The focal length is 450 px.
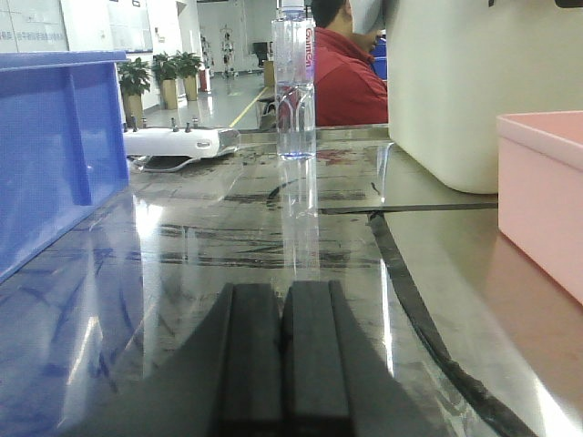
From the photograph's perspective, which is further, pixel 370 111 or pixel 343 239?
pixel 370 111

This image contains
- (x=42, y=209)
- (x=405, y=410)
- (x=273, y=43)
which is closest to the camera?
(x=405, y=410)

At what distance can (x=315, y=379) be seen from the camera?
7.6 cm

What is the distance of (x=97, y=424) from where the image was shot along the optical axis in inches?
2.49

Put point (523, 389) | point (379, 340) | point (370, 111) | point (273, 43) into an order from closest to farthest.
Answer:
point (523, 389) < point (379, 340) < point (273, 43) < point (370, 111)

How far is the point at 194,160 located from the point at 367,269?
1.237 feet

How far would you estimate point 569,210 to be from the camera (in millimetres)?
292

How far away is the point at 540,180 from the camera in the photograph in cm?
32.5

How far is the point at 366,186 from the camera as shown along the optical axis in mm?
547

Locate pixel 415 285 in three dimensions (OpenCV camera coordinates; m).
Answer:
(0.096, 0.063, 0.323)

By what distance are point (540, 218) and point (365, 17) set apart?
18.81 inches

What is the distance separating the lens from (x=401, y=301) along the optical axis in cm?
30.4

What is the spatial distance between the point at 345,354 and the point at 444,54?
1.481ft

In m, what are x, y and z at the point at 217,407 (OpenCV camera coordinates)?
(-0.010, 0.032, 0.068)

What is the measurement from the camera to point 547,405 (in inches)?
8.40

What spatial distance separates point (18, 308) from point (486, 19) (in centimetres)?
45.8

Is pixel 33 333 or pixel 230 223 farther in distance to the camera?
pixel 230 223

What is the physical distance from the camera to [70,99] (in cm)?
43.1

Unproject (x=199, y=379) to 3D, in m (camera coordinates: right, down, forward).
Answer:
(-0.013, 0.030, 0.074)

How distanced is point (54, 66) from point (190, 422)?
0.40 metres

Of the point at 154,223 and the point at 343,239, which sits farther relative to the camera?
the point at 154,223

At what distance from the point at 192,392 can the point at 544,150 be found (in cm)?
31.9

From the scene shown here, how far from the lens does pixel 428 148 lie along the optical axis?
54.8 centimetres
